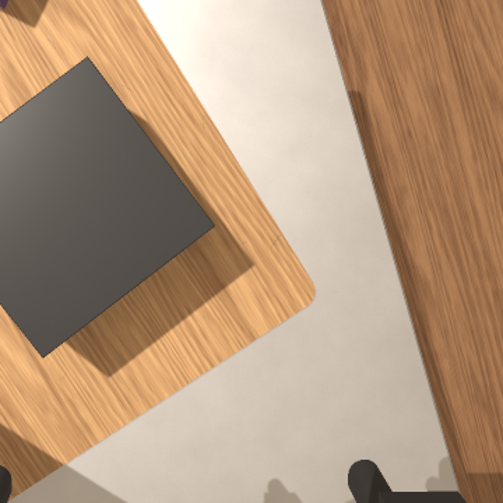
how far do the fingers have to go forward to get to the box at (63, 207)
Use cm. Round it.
approximately 21 centimeters
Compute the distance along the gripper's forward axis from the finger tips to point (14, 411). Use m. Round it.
approximately 0.26 meters
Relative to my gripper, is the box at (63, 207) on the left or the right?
left
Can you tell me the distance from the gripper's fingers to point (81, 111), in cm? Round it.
approximately 24 centimeters
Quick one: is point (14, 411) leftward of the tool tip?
yes
